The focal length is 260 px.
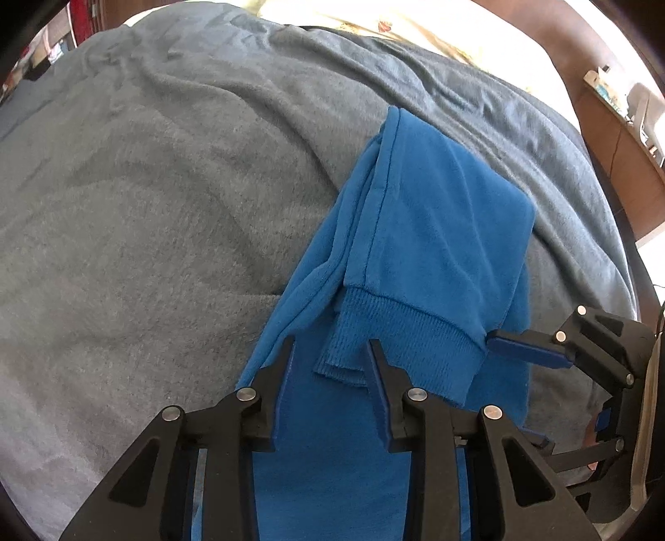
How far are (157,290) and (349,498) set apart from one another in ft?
0.532

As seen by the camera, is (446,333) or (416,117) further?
(416,117)

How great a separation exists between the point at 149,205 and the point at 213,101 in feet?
0.379

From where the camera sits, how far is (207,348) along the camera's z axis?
4.86 inches

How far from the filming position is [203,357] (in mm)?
122

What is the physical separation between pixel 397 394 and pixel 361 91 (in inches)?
10.86

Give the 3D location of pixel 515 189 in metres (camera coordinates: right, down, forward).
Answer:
(0.143, -0.071, 0.149)

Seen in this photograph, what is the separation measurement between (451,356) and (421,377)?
2.1 centimetres

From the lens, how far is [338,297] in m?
0.125

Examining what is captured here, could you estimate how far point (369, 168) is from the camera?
0.140 meters

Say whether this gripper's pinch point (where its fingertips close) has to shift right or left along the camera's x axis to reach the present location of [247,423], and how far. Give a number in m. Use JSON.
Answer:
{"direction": "left", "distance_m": 0.025}

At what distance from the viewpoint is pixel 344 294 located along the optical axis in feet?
0.407

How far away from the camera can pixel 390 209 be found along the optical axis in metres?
0.128

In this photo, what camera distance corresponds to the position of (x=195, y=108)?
168 mm

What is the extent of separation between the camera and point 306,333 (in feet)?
0.398

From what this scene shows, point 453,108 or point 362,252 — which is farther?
point 453,108

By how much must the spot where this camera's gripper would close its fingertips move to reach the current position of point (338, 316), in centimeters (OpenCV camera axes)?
(0.4, -1.8, -0.7)

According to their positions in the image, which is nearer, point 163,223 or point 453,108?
point 163,223

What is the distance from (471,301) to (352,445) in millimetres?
100

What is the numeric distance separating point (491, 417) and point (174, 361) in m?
0.149

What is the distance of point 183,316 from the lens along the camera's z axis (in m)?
0.127

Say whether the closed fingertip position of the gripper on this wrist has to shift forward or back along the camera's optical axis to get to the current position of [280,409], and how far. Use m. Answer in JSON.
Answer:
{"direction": "back", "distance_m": 0.057}

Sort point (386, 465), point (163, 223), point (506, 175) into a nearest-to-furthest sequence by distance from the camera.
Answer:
point (386, 465) < point (163, 223) < point (506, 175)

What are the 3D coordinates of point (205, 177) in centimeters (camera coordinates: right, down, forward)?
(-8.6, -7.2, 15.0)

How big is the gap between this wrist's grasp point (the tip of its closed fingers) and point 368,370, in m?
0.036

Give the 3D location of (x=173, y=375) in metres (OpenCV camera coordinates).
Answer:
(-0.086, 0.051, 0.115)

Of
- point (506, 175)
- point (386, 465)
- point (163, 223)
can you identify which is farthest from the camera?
point (506, 175)
